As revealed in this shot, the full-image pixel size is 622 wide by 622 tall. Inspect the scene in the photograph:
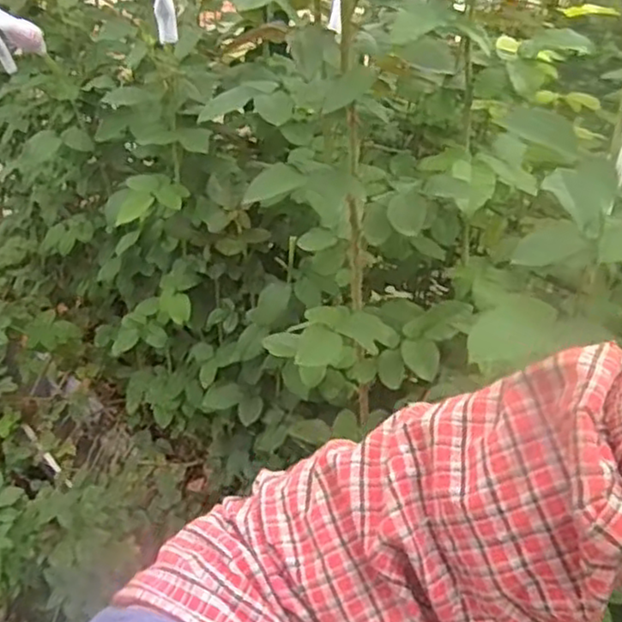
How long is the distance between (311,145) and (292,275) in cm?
17.5

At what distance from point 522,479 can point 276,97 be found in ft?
1.626

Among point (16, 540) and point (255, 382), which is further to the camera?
point (16, 540)

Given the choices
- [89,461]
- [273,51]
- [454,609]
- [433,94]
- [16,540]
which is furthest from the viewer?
[89,461]

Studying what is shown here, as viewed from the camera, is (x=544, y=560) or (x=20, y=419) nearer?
(x=544, y=560)

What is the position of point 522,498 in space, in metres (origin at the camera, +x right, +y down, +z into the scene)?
(0.072, 0.063, 0.246)

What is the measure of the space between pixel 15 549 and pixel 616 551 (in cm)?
130.6

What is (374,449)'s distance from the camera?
0.301m

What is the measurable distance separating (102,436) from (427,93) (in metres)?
1.132

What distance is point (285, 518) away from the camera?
12.07 inches

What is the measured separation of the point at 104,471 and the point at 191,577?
1.197 m

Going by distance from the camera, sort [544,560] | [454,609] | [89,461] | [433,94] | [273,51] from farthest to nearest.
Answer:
1. [89,461]
2. [273,51]
3. [433,94]
4. [454,609]
5. [544,560]

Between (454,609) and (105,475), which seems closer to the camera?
(454,609)

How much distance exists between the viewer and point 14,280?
1.338 meters

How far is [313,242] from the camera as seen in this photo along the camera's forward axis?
2.021 ft

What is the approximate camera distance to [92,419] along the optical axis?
1.526 meters

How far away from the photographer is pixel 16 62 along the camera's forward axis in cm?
114.1

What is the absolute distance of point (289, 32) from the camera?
838 millimetres

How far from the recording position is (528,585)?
250 mm

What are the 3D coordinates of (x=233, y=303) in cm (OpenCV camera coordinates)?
(-10.3, -1.1, 91.1)

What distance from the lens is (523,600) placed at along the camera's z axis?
254mm

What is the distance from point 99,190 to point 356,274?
0.619 m

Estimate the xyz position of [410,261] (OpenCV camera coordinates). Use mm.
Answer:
(161, -82, 1122)
